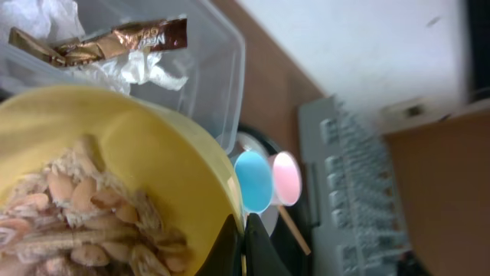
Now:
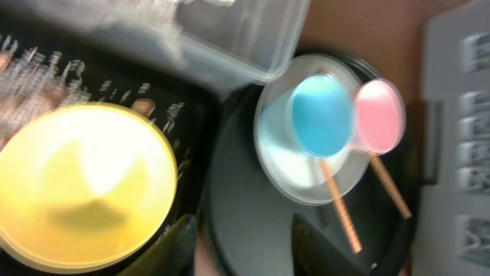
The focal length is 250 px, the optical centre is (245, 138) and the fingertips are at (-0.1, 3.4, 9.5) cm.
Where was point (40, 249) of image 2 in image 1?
out of view
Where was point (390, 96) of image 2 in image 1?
[292, 164]
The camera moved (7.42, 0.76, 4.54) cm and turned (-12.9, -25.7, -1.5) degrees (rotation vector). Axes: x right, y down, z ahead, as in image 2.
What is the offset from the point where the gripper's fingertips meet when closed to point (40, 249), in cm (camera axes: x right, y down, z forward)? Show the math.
Match in image 1: out of view, so can't triangulate
Depth ~ 18.9 cm
Right of the camera ~ -15.7 cm
Down from the camera ~ 8.5 cm
From the fingertips = (right, down, depth) - fingertips = (-15.7, 8.5, 18.9) - (-0.1, 3.4, 9.5) = (-15.6, 5.1, 9.4) cm
Between the fingers? no
